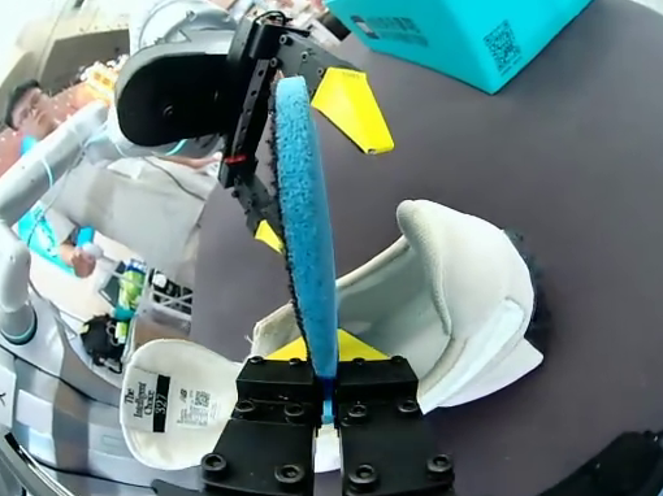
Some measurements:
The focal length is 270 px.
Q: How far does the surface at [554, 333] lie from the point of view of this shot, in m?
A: ~0.12 m
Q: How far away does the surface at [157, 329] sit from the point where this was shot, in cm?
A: ~169 cm
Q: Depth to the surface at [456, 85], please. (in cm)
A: ~25 cm
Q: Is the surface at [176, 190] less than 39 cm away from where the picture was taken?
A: no
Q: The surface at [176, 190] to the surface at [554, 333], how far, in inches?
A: ~40 in
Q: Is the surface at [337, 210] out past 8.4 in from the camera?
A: yes
